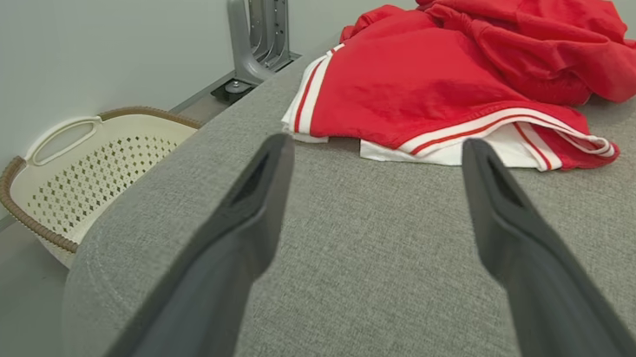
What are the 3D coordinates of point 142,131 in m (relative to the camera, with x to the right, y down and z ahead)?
(-0.265, -0.073, 0.671)

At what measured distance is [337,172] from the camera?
256mm

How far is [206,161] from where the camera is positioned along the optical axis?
280 mm

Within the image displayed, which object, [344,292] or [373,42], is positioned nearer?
[344,292]

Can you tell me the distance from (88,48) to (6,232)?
0.268 metres

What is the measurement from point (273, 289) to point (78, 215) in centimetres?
53.2

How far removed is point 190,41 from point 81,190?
295mm

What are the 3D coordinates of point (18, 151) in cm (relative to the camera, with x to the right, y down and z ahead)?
(-38.0, -3.6, 57.0)

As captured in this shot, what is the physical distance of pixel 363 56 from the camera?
287 mm

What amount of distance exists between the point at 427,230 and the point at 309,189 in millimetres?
70

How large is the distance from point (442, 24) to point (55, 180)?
1.798ft

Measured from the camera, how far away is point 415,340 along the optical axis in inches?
7.45

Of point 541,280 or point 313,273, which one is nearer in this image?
point 541,280

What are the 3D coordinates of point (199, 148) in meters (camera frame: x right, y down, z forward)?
(-0.078, -0.020, 0.291)

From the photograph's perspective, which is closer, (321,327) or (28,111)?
(321,327)

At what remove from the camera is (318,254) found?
218 millimetres

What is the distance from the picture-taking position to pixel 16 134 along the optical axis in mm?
559

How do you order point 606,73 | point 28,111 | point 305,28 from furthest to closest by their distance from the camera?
point 305,28, point 28,111, point 606,73

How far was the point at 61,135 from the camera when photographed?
606 millimetres

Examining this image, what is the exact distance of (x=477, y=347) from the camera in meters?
0.185

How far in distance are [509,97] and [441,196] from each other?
0.088 metres

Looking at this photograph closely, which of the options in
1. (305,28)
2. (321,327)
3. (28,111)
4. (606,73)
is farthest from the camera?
(305,28)

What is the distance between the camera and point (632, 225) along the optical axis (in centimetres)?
22.1
